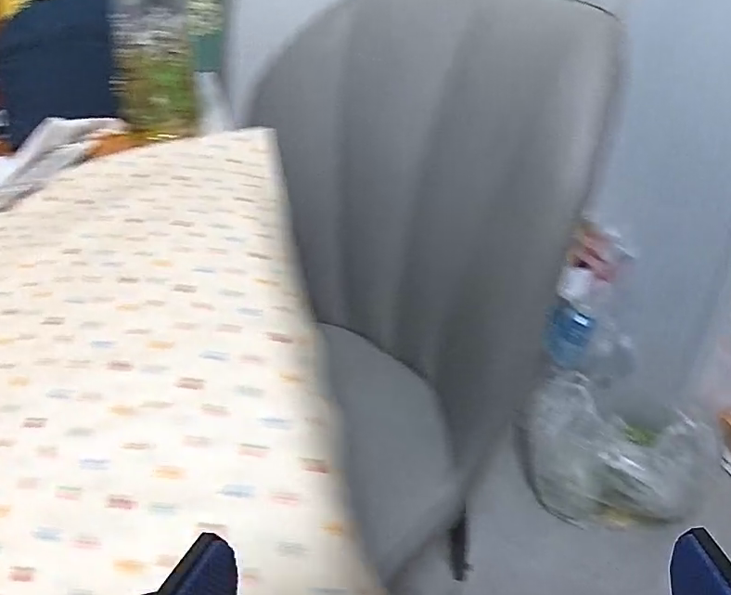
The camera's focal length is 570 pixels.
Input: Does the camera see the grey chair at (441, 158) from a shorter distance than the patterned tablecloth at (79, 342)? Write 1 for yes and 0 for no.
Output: 0
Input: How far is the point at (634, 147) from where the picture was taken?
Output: That's 98.4 centimeters.
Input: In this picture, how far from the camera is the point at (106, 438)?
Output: I'd estimate 24.4 centimeters.
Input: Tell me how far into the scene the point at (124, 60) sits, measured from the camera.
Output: Estimated at 51.7 centimeters.
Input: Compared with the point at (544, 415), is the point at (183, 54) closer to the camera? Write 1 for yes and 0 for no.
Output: 1
